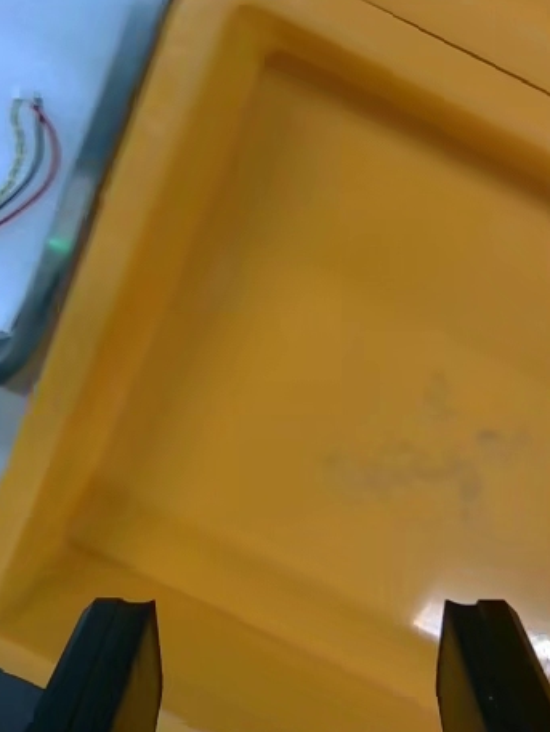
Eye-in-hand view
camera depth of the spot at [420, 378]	11.3 in.
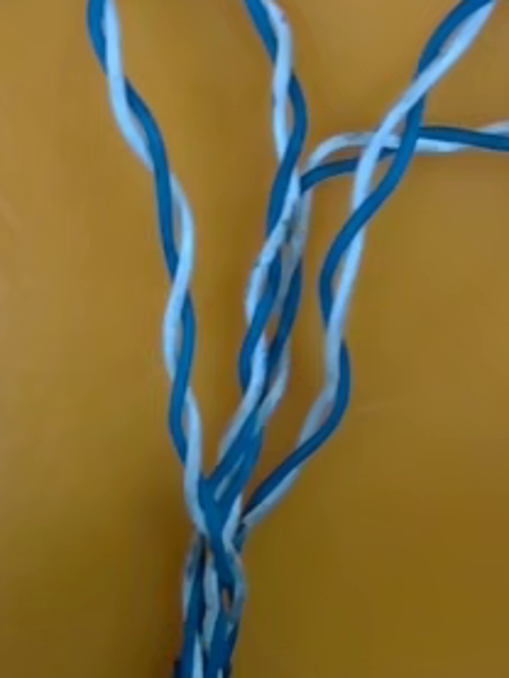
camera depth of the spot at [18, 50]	3.1 in.
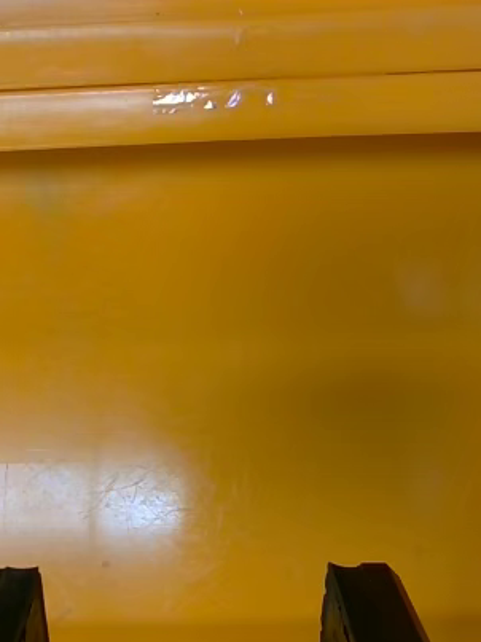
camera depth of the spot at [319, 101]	6.3 in.
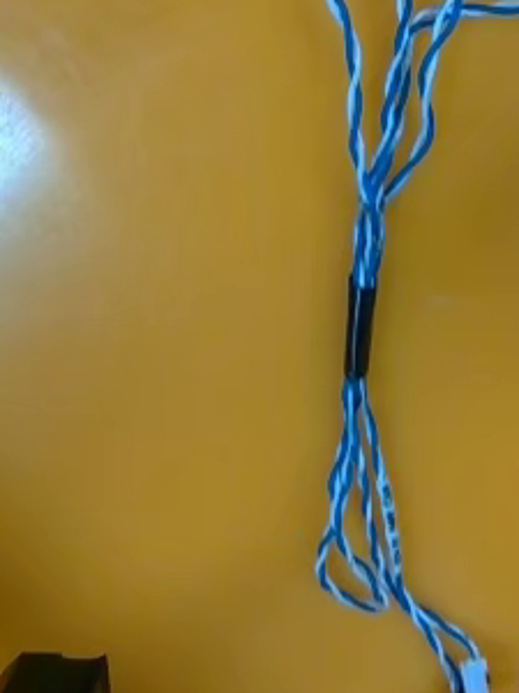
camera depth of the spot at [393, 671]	8.3 in.
